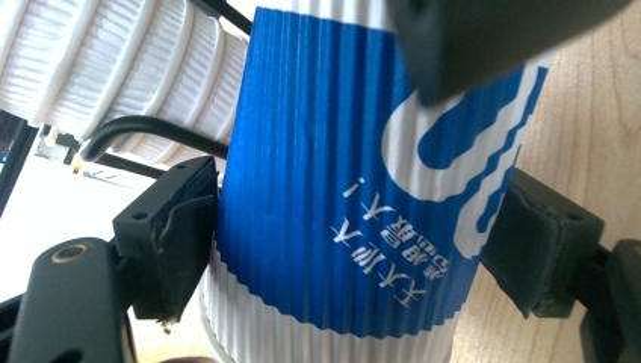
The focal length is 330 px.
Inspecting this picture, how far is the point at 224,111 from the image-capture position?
143 mm

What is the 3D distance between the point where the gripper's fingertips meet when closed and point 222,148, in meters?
0.064

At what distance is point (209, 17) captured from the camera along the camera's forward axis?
5.95 inches

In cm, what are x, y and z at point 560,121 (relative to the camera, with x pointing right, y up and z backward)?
(9.7, 2.4, -13.0)

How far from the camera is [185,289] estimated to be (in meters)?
0.076

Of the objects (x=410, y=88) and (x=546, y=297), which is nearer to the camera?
(x=410, y=88)

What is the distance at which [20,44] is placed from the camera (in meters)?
0.101

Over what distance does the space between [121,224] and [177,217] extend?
11mm

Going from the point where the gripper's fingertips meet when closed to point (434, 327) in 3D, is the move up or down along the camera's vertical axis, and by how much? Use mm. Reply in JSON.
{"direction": "down", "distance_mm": 24}

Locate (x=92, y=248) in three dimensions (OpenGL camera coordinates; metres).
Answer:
(-0.046, -0.014, -0.065)

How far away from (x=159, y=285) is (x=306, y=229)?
0.034 meters

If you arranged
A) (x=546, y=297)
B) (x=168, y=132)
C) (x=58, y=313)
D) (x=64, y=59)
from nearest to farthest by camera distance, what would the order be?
(x=58, y=313)
(x=546, y=297)
(x=64, y=59)
(x=168, y=132)

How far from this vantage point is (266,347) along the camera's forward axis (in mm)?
72

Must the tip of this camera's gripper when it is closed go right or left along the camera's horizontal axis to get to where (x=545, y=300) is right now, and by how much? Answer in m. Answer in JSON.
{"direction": "right", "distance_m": 0.041}

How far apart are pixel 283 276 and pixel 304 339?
15 mm

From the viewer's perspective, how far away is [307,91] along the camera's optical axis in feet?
0.181

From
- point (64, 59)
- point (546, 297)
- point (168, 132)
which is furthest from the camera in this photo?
point (168, 132)

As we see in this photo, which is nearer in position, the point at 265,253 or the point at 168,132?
the point at 265,253

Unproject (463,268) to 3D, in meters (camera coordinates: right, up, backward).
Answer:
(0.030, -0.018, -0.067)

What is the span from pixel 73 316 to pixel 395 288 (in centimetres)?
5.4

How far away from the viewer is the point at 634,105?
116 mm

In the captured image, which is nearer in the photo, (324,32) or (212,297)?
(324,32)

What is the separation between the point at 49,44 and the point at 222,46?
0.062 m

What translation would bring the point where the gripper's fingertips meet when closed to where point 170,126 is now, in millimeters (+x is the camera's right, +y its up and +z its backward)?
(-69, 28, -16)

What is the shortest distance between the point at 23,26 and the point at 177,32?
47mm

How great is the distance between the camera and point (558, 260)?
7.0 centimetres

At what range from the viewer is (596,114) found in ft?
0.402
